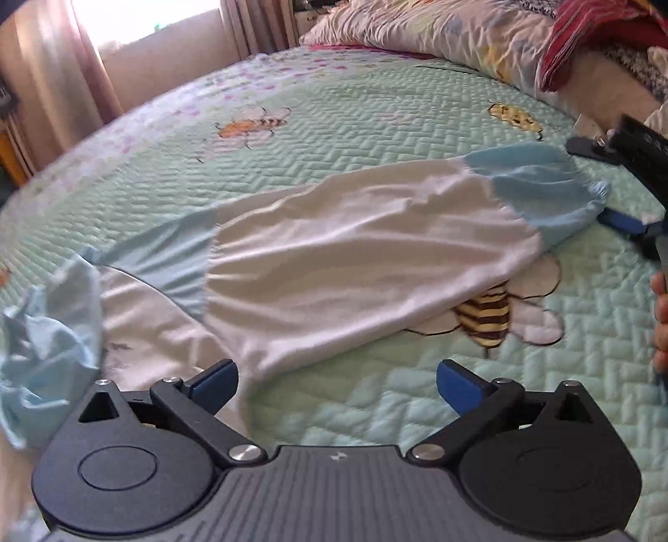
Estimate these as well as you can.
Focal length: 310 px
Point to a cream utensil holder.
I can't spot any cream utensil holder.

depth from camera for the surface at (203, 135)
It's 453 mm away.

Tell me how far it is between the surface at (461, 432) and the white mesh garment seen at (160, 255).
I can't spot any white mesh garment.

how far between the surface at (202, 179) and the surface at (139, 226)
It's about 98 mm.

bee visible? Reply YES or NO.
YES

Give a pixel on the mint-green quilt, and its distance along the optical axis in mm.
(376, 104), 415 mm

